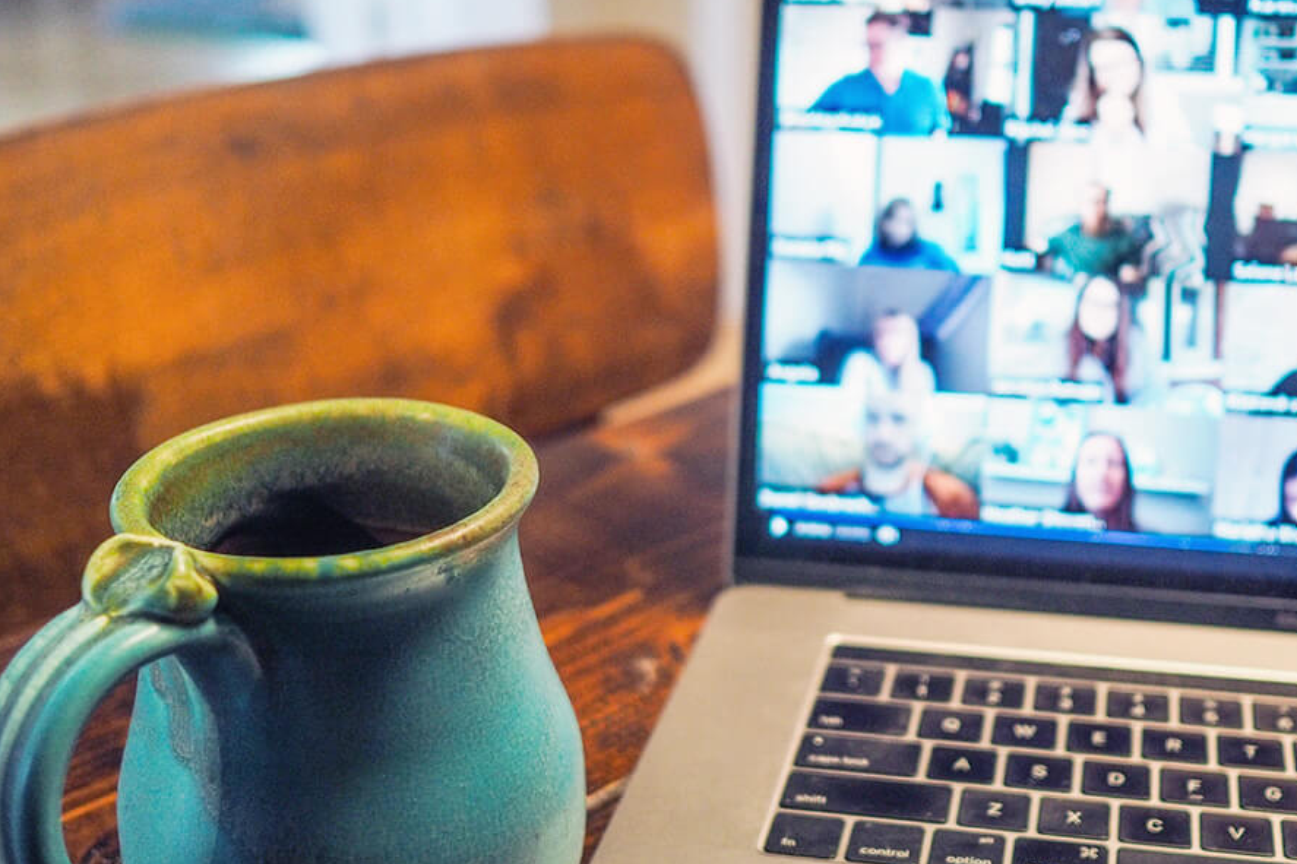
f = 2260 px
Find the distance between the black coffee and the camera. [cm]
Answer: 47.7
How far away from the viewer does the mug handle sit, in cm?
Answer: 38.6
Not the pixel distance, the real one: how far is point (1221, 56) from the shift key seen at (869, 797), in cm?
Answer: 20.7
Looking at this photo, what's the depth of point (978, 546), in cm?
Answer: 59.2
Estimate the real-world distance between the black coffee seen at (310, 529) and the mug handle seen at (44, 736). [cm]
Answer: 9.9
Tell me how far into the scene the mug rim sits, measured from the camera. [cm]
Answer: 40.7
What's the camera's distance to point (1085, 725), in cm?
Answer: 53.3
